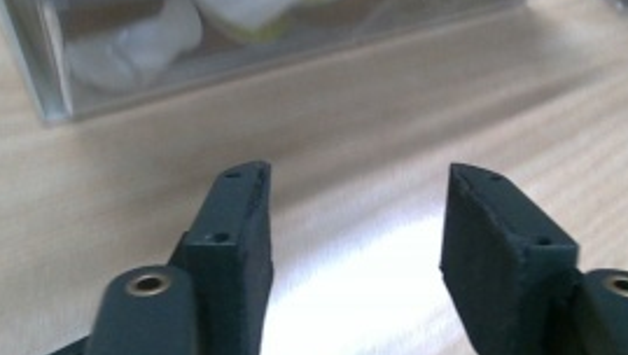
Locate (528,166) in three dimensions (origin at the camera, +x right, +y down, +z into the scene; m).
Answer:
(0.091, -0.004, 0.211)

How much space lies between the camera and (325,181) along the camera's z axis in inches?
7.36

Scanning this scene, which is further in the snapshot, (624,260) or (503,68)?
(503,68)

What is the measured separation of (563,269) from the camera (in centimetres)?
7.1

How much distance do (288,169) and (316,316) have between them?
58 mm

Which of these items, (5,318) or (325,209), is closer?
(5,318)

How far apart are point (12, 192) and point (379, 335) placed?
0.124m

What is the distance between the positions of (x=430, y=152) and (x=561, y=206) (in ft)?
0.185

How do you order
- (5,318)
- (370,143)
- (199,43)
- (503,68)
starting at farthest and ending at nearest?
(503,68)
(370,143)
(199,43)
(5,318)

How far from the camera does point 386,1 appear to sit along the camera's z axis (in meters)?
0.205

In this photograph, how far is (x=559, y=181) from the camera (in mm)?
209

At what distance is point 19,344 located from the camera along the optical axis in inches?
5.25

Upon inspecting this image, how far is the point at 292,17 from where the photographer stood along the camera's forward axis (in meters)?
0.185

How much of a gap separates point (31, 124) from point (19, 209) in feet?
0.117

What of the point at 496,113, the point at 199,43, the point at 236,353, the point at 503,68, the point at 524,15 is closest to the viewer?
the point at 236,353

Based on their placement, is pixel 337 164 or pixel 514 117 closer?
pixel 337 164

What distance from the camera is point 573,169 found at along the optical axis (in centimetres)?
21.5

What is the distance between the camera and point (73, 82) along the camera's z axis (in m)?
0.165

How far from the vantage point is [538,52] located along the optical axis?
26.5 centimetres

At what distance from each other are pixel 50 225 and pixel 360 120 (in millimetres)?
120

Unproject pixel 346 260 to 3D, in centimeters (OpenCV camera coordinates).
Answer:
(1.1, 2.8, 16.7)

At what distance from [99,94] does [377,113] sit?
0.352ft

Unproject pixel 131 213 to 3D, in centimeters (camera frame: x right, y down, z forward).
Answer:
(-5.9, 1.2, 16.4)
